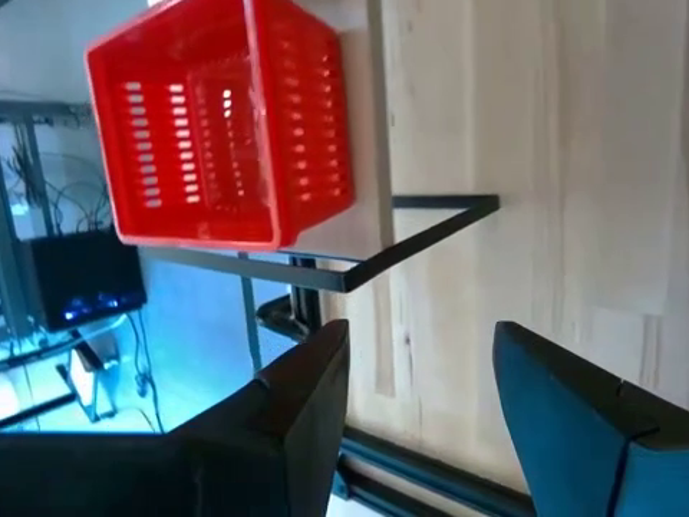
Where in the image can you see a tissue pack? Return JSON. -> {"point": null}
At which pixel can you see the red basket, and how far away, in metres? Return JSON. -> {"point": [220, 121], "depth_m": 0.306}
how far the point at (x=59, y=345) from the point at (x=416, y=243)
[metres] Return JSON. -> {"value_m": 3.433}
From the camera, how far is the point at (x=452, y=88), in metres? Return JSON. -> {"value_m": 0.355}
